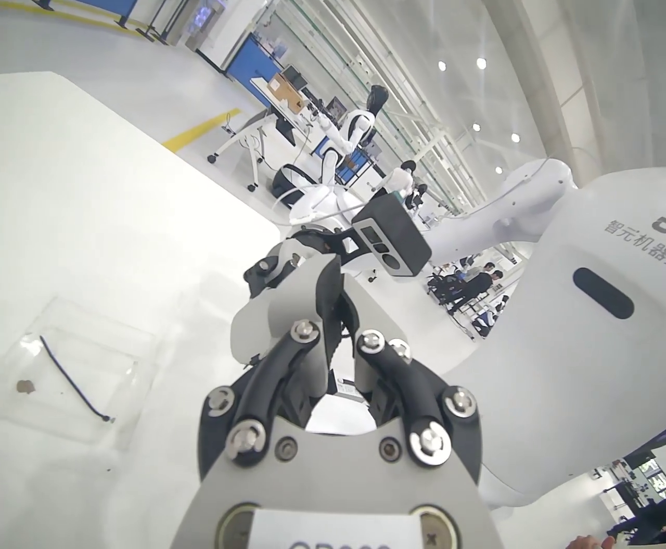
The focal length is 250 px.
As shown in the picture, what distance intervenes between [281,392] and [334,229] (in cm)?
22.1

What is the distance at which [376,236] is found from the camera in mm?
194

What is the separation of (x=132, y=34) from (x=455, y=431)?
4.938 m

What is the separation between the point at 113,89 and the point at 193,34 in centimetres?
358.3

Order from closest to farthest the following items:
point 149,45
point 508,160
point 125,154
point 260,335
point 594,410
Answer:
1. point 260,335
2. point 594,410
3. point 125,154
4. point 149,45
5. point 508,160

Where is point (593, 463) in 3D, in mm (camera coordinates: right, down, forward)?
(311, 232, 265)

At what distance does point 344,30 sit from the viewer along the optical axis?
14.411 ft

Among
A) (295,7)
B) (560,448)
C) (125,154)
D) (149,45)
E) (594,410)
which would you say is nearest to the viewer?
(594,410)

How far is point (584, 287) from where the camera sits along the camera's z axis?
0.842 feet

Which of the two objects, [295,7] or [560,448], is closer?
[560,448]

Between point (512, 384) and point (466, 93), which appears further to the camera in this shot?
point (466, 93)

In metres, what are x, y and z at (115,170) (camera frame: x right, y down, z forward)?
(-0.390, -0.182, 0.411)

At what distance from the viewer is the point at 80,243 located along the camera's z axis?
29.1 centimetres

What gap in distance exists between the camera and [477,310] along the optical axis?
4978 millimetres

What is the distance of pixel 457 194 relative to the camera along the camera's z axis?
5681 mm

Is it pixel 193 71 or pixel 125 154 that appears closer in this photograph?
pixel 125 154

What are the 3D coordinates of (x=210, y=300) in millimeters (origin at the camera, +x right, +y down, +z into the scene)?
(-202, 41, 386)

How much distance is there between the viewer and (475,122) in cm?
479.0

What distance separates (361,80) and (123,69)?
425.9 centimetres

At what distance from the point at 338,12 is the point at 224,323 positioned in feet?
20.183

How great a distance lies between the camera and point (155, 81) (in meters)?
2.408

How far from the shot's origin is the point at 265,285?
0.194m

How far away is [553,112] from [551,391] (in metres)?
5.372
